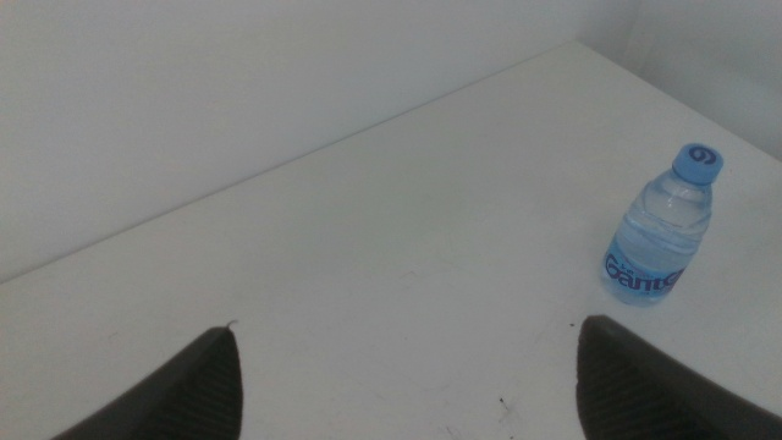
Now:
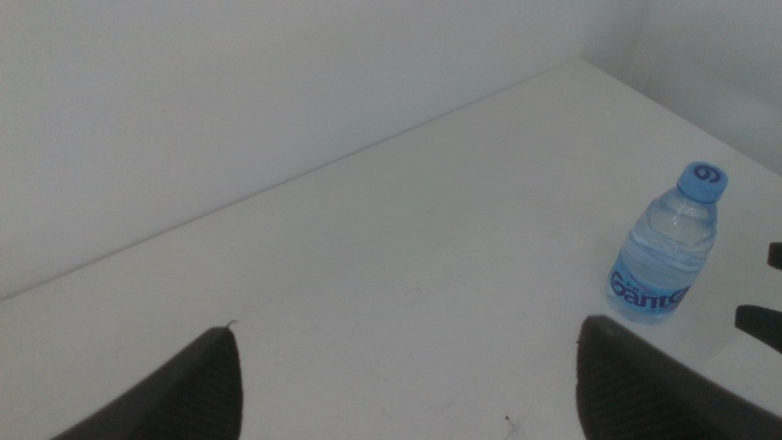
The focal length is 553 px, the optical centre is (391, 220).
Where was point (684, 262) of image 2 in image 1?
[679, 244]
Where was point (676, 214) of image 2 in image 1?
[671, 196]
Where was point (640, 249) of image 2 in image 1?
[635, 232]
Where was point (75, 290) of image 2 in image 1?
[68, 277]
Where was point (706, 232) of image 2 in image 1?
[701, 214]
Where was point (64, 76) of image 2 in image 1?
[52, 60]
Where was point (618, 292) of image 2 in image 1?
[613, 275]
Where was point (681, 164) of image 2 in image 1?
[676, 145]
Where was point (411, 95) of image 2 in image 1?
[405, 79]
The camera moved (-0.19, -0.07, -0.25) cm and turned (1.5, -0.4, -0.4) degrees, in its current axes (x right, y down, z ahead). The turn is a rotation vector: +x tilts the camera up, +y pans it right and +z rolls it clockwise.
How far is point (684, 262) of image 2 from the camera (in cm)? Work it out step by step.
Same point in image 1: (679, 244)
Lens distortion: small
With the camera's turn undone = (679, 244) rotated by (-1.5, 0.4, 0.4) degrees = (684, 261)
Disparity in y = 261 - 262 = -1 px, too small to triangulate
Depth by eye ≈ 43.8 cm
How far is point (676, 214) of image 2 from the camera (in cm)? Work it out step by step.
Same point in image 1: (671, 196)
Lens distortion: small
With the camera's turn undone = (671, 196) rotated by (-1.5, 0.4, 0.4) degrees = (676, 212)
Disparity in y = 212 - 214 = -2 px, too small to triangulate
Depth by eye ≈ 42.3 cm
